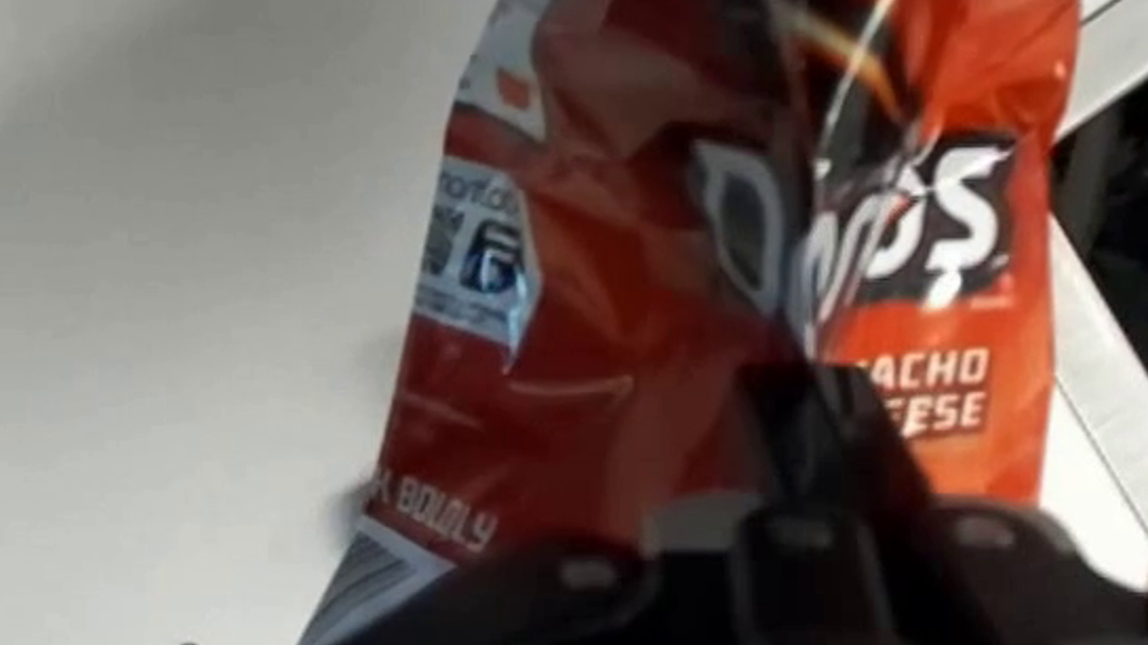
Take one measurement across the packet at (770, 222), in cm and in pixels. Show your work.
Actual size: about 7.2 cm
Opposite edges: (447, 132), (1047, 299)
Size in pixels = sqrt((1047 - 447)^2 + (299 - 132)^2) = 623 px
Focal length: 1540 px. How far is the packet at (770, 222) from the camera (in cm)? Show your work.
Depth = focal length * actual size / size in pixels = 1540 * 7.2 / 623 = 17.8 cm
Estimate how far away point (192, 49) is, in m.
0.303
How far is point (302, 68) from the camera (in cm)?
30.6
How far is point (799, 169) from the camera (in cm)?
15.5
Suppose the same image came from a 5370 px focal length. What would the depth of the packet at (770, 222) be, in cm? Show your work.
Depth = focal length * actual size / size in pixels = 5370 * 7.2 / 623 = 62.1 cm
